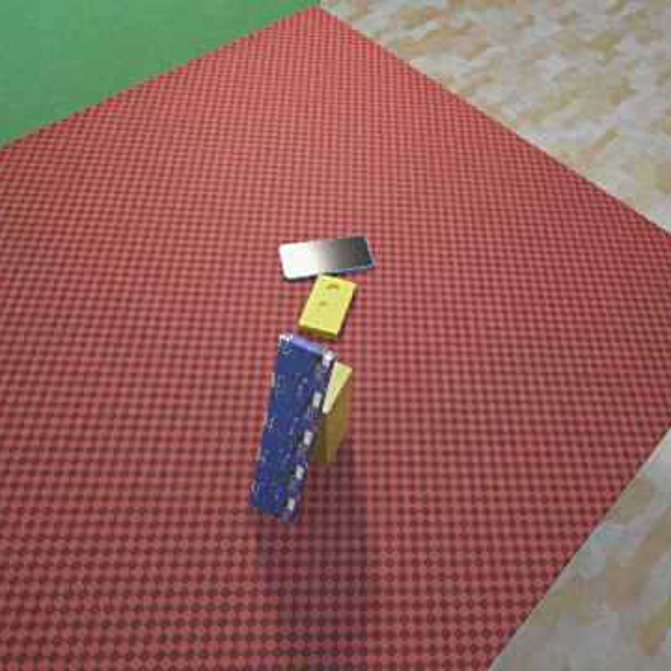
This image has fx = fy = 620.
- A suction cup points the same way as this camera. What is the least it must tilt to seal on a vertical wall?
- Roughly 57°.
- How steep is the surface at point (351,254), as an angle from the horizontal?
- Roughly 0°.
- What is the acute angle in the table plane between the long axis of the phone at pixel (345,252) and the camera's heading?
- Roughly 78°.
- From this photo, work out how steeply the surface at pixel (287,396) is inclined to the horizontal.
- Roughly 65°.
